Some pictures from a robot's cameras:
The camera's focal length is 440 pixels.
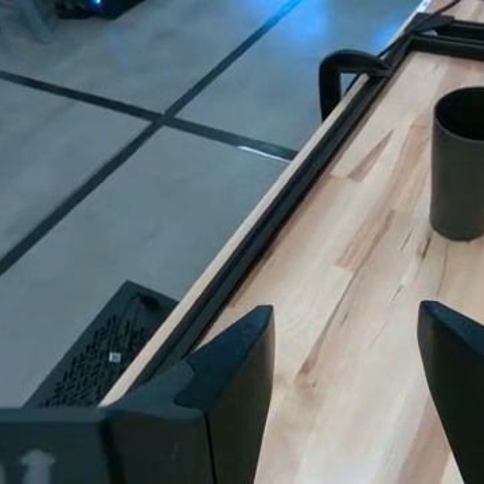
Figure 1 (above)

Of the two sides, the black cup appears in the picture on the right.
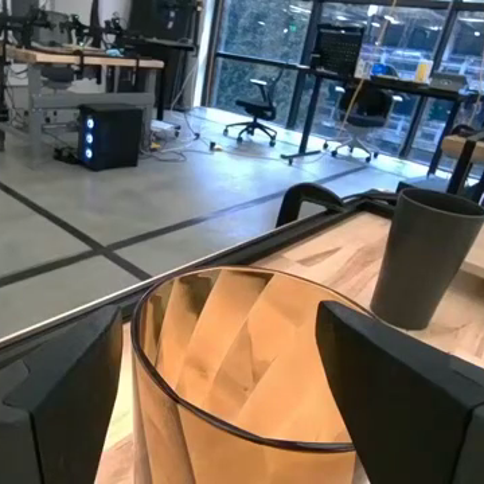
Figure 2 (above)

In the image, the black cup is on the right.
